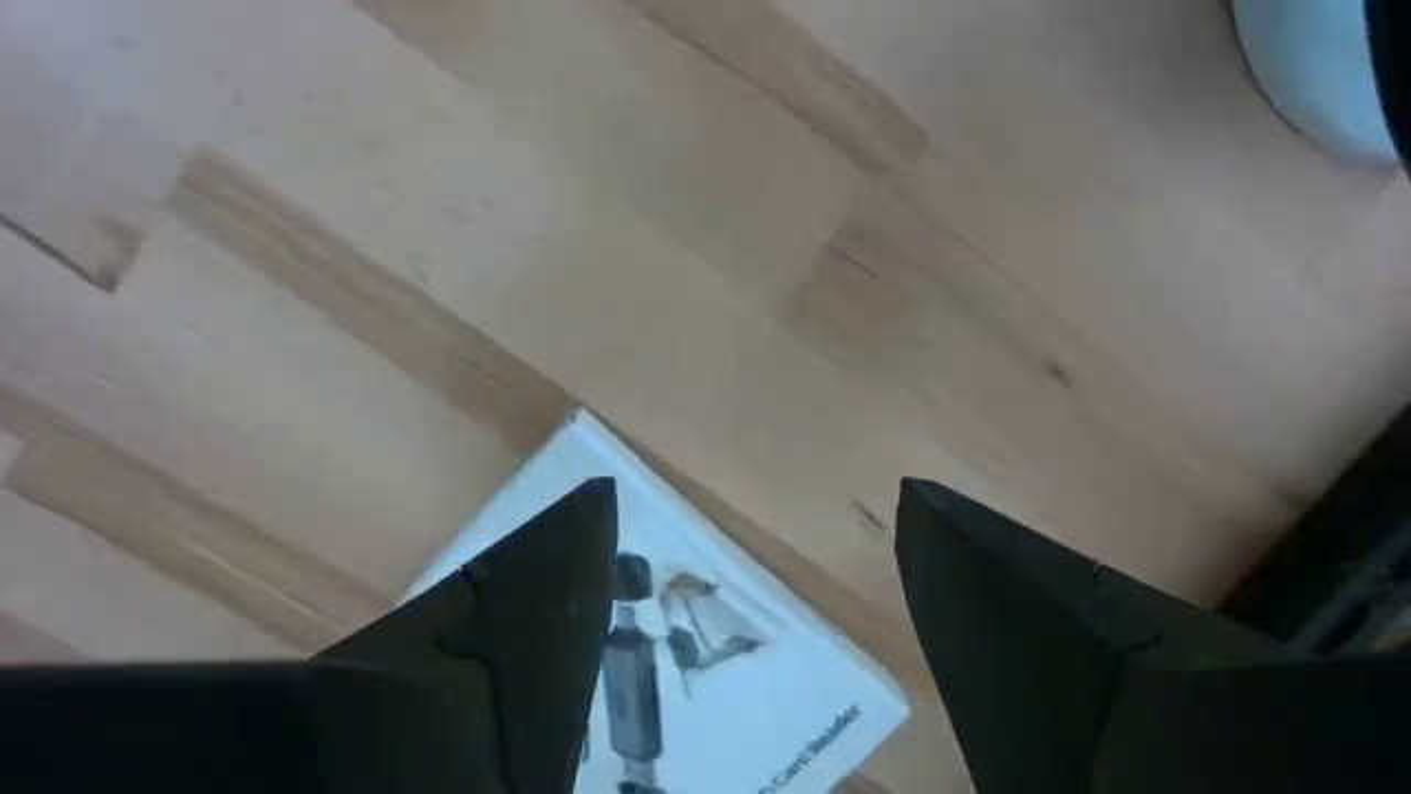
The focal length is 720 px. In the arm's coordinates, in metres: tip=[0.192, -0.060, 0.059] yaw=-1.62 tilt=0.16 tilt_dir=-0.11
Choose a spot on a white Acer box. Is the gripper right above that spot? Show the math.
White Acer box: at (746, 706)
Going straight down, the gripper lands at: (743, 416)
Error right in the image ≈ 0.002 m
Error up in the image ≈ -0.074 m
Image right, in the arm's axes = (cos(yaw), sin(yaw)) = (cos(-1.62), sin(-1.62)) = (-0.049, -0.999)
Image up, in the arm's axes = (-sin(yaw), cos(yaw)) = (0.999, -0.049)
Move = error right × image right + error up × image up = 0.002 × (-0.049, -0.999) + (-0.074) × (0.999, -0.049) = (-0.074, 0.002) m
Goal = tip + move = (0.192, -0.060) + (-0.074, 0.002) = (0.118, -0.058) m
Length of the move = √((-0.074)² + 0.002²) = 0.074 m
Lined up (within 0.02 m)? 0.074 ≥ 0.02, so no
